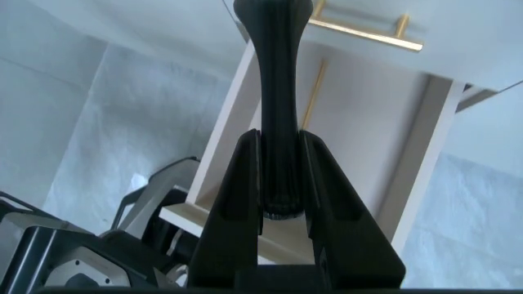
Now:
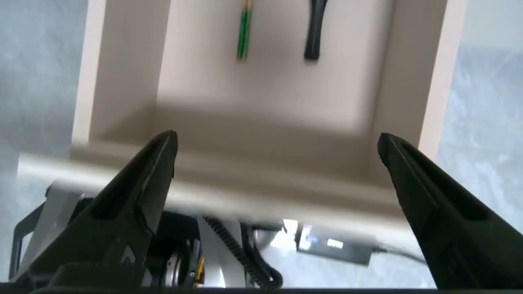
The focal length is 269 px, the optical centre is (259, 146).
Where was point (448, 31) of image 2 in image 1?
[417, 193]
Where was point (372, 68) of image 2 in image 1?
[380, 186]
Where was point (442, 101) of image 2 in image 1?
[406, 236]
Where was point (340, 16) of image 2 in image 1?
[364, 145]
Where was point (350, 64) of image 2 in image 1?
[365, 180]
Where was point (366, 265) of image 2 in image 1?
out of view
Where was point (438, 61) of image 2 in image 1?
[407, 210]
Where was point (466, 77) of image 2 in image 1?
[490, 189]
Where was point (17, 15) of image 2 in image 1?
[143, 70]
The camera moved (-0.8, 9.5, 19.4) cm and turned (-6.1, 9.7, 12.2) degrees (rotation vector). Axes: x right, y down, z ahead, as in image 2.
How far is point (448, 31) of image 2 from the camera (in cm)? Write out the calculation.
Same point in image 1: (417, 193)
Lens distortion: small
Corrected for the turn = (417, 193) rotated by (6.1, -9.7, -12.2) degrees = (363, 135)
Shift in y = 135 − 31 = 104 px
Pixels from centre = 135 − 146 = -11 px
Depth = (focal length × move down − pixels from centre × move ahead) / shift = (269 × 9.5 − (-11) × 19.4) / 104 = (2555.5 − (-213.4)) / 104 = 2768.9 / 104 = 26.6 cm
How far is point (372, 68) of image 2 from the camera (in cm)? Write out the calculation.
Same point in image 1: (380, 186)
Lens distortion: small
Corrected for the turn = (380, 186) rotated by (6.1, -9.7, -12.2) degrees = (331, 136)
Shift in y = 136 − 68 = 68 px
Pixels from centre = 136 − 146 = -10 px
Depth = (focal length × move down − pixels from centre × move ahead) / shift = (269 × 9.5 − (-10) × 19.4) / 68 = (2555.5 − (-194)) / 68 = 2749.5 / 68 = 40.4 cm
